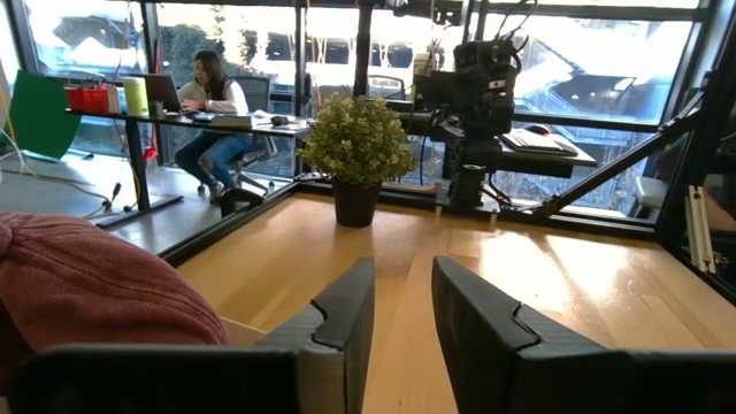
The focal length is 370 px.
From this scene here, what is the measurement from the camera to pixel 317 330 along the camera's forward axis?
63 millimetres

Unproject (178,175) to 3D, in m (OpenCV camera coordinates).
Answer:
(-2.012, -0.376, 3.872)

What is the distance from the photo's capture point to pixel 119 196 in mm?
3155

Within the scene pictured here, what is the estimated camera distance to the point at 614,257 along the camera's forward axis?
25.33 inches

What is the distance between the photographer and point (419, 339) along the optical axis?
0.395 metres

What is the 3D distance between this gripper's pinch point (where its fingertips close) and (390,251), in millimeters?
492

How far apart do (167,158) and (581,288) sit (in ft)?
12.981

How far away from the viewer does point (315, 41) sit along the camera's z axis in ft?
10.666

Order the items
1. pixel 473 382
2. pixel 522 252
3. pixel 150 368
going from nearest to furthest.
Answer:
1. pixel 150 368
2. pixel 473 382
3. pixel 522 252

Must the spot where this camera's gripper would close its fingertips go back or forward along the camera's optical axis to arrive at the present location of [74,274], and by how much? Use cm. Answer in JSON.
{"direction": "forward", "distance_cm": 4.1}

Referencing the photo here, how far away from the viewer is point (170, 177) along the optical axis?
12.457 feet

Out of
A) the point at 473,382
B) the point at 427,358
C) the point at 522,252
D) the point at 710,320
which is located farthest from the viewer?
the point at 522,252

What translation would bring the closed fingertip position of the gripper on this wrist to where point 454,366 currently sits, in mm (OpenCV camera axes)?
(9, 17, -24)

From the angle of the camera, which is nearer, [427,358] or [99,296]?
[99,296]

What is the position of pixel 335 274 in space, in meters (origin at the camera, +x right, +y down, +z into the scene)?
(-0.050, 0.087, 0.513)

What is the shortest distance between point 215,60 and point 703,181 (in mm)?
3024

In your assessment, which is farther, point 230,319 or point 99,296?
point 230,319

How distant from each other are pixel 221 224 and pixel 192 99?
2577 mm

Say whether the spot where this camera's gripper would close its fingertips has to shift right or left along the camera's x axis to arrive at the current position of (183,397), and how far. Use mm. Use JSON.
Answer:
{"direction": "left", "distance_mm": 28}

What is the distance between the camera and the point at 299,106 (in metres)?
3.422

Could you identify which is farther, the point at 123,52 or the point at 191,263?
the point at 123,52

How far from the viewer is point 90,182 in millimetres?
3345

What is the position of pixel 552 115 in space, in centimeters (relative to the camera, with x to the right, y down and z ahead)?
(147.8, -78.1, 301.9)

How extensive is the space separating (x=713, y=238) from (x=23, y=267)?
950mm

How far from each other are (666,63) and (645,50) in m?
0.186

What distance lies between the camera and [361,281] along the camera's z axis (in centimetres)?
8.6

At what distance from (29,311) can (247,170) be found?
3.605m
